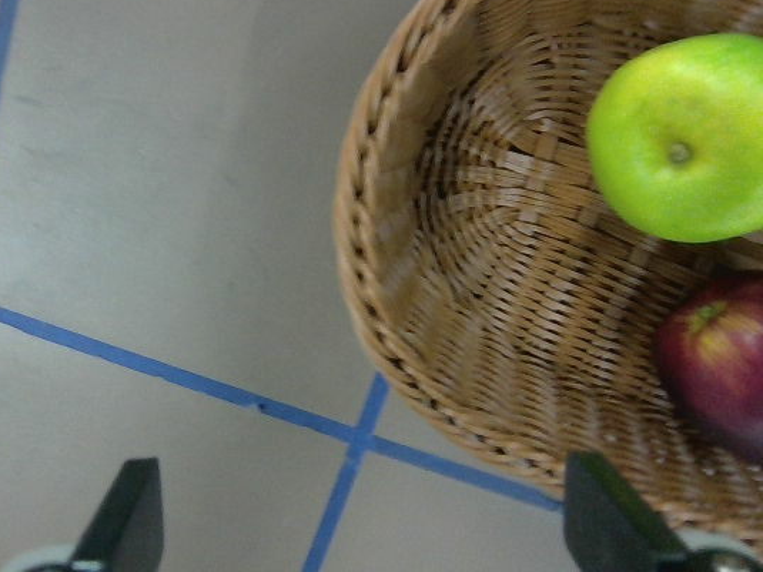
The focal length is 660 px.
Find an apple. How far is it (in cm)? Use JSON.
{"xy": [675, 116], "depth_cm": 24.2}
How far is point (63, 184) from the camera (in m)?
0.35
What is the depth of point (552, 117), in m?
0.31
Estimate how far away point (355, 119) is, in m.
0.26
